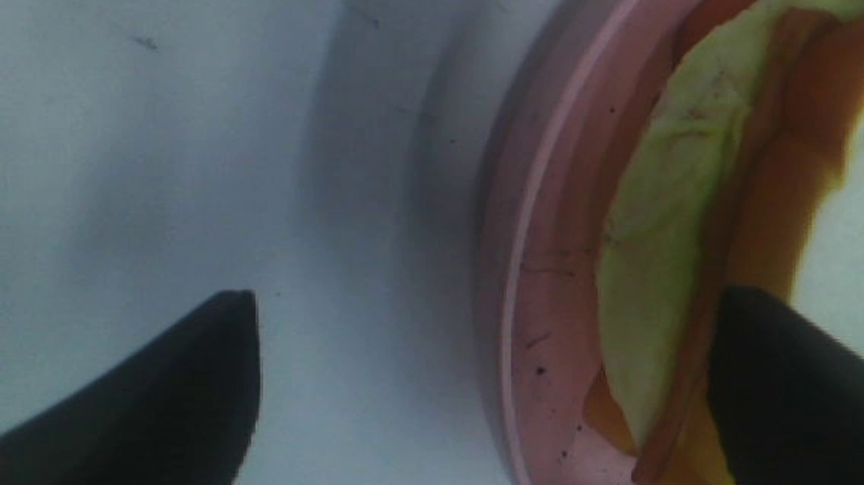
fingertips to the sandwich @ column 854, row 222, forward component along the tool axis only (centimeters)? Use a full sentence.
Measured along the approach axis, the fingertips are short of the sandwich @ column 854, row 222 by 5.2 centimeters.

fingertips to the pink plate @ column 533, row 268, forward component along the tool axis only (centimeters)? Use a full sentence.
Measured along the approach axis, the fingertips are short of the pink plate @ column 533, row 268 by 6.7 centimeters.

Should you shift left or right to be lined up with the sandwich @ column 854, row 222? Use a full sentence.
Aligning the TCP with the sandwich @ column 854, row 222 requires a shift to the right.

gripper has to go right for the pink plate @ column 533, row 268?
Yep.

